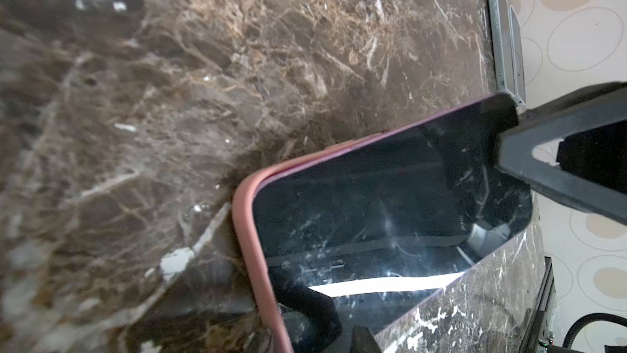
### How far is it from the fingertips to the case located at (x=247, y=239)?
About 4 centimeters.

